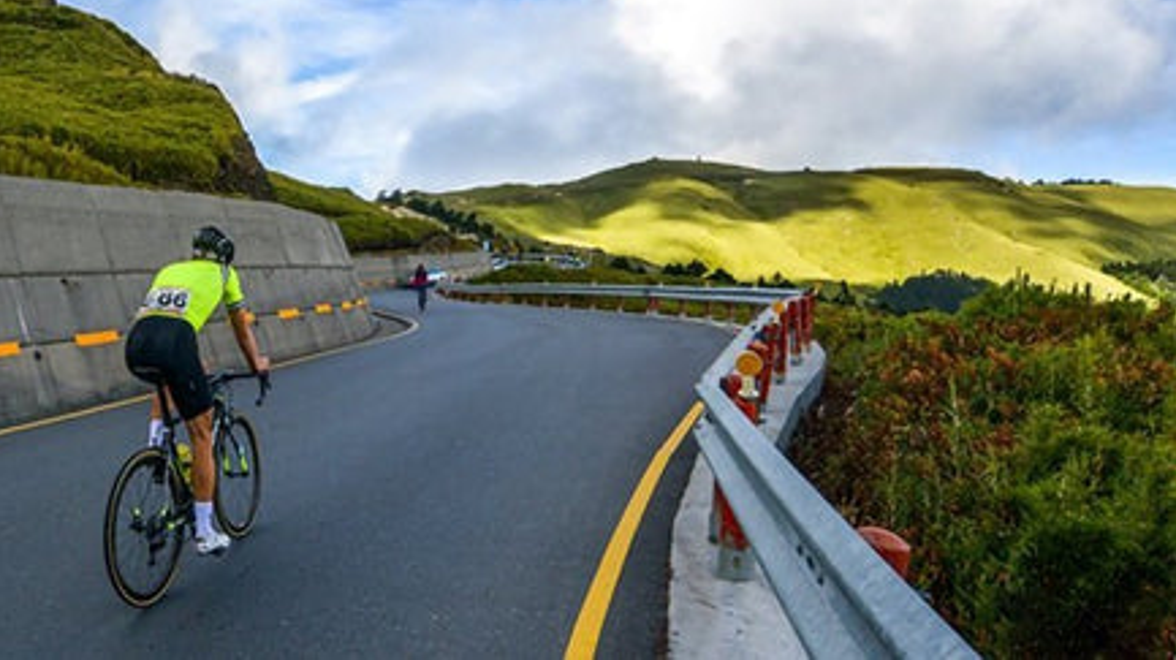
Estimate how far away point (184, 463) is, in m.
5.334
